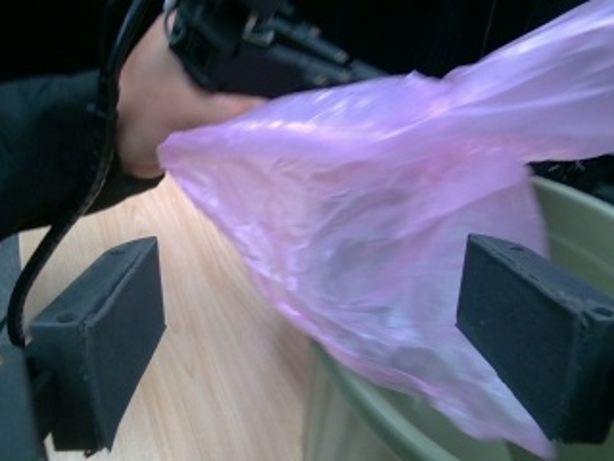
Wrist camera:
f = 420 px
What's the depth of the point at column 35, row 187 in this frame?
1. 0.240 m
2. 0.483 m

1

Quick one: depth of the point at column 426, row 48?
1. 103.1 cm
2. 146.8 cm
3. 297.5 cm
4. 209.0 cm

2

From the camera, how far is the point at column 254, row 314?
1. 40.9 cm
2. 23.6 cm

1

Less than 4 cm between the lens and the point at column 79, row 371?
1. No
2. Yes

1

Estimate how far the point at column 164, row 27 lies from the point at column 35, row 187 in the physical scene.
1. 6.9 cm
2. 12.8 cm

2

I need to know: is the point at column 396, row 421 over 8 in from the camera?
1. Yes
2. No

2

